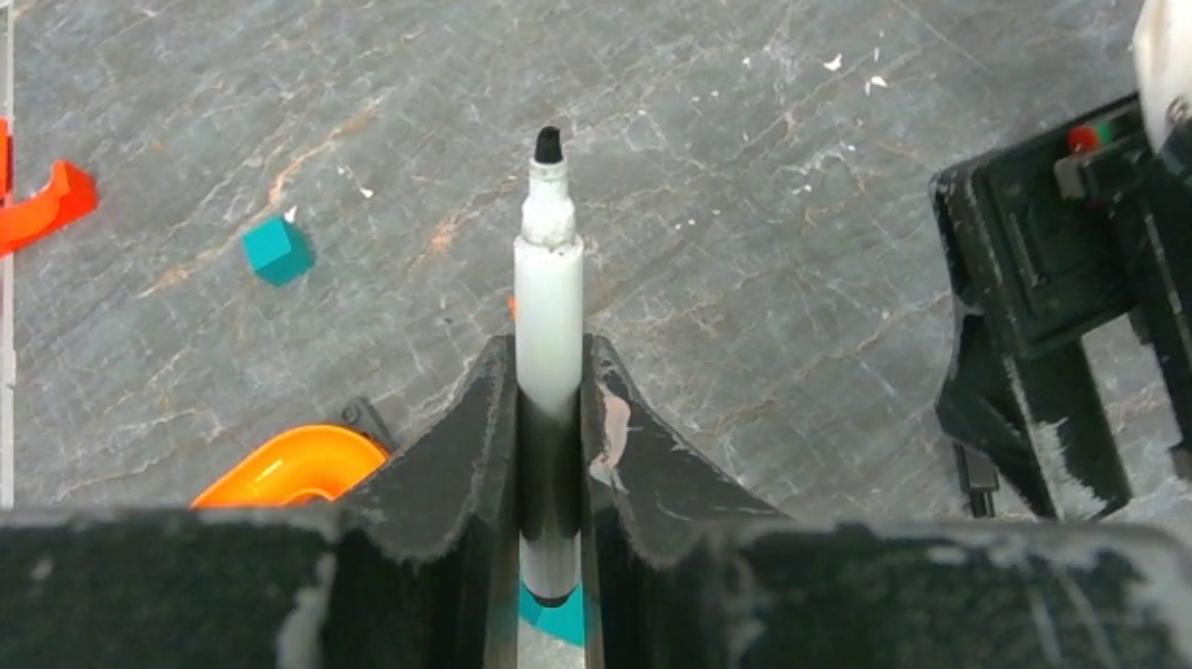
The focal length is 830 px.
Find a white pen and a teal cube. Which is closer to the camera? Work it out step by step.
White pen: at (550, 294), depth ≈ 11.3 cm
Teal cube: at (278, 252), depth ≈ 44.1 cm
Depths: 11.3 < 44.1
Answer: white pen
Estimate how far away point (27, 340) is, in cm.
48.3
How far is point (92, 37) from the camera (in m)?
0.57
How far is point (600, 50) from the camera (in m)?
0.48
